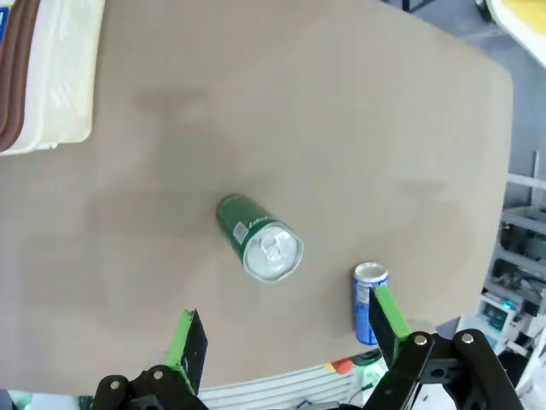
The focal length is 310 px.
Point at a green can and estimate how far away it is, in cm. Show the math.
Location: (268, 248)
Endpoints: (238, 255), (275, 218)
Size in the image = sqrt((275 - 238)^2 + (255 - 218)^2) = 52 px
Physical size ≈ 4.3 cm
Depth = focal length * physical size / size in the image = 310 * 4.3 / 52 = 25.6 cm
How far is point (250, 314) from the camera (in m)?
0.415
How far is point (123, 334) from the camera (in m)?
0.354
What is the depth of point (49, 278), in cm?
30.3
